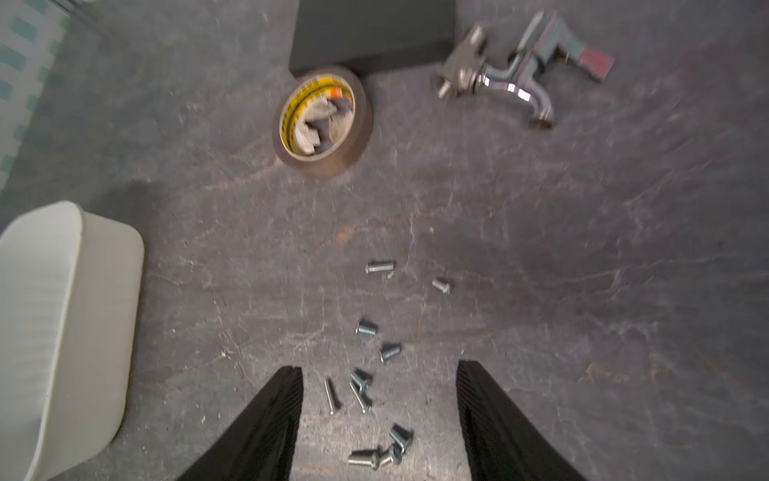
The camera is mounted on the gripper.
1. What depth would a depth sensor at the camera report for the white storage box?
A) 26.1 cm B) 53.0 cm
A
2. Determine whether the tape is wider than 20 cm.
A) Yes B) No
B
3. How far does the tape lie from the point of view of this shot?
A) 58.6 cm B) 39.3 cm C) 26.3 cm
C
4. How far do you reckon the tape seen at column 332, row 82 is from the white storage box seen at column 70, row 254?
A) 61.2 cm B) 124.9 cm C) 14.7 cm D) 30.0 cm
D
